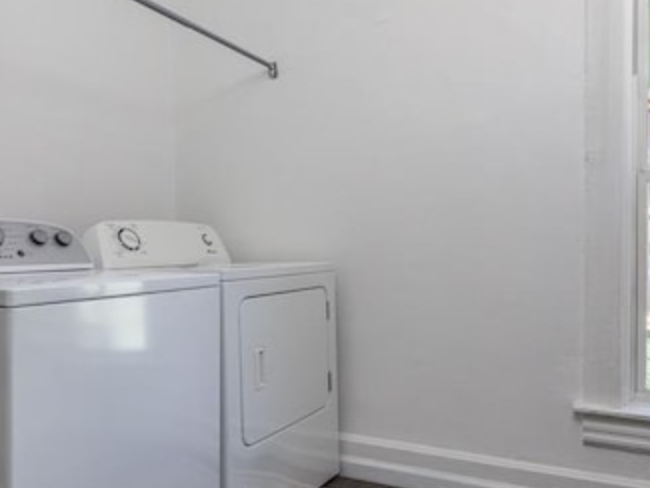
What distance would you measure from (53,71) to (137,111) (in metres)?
0.39

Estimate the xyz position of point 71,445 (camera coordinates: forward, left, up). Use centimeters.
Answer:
(120, 51, -40)

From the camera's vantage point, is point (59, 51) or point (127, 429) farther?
point (59, 51)

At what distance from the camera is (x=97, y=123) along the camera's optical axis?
2.30m

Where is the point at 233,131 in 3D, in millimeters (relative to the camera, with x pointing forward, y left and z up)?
(2453, 373, 458)

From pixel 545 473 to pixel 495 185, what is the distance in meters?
0.92

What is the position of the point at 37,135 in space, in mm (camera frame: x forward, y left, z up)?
(2076, 989, 374)

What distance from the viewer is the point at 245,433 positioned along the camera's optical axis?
1.68 meters

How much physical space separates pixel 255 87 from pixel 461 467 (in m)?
1.60

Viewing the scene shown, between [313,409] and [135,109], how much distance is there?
1.39 metres

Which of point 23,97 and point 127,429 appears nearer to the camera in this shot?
point 127,429

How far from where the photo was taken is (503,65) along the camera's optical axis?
195 centimetres

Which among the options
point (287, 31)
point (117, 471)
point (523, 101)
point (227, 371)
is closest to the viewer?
point (117, 471)

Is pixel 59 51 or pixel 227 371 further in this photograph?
pixel 59 51

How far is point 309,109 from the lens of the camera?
228cm

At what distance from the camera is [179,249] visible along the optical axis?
2.06 meters

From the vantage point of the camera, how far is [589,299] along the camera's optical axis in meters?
1.84

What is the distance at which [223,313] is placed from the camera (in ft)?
5.33

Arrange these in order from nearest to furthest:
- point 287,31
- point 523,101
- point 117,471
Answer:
point 117,471 < point 523,101 < point 287,31

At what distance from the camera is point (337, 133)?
223cm

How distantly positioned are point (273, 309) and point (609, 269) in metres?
1.02

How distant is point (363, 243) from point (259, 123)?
2.15 feet

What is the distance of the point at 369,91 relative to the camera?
217 cm
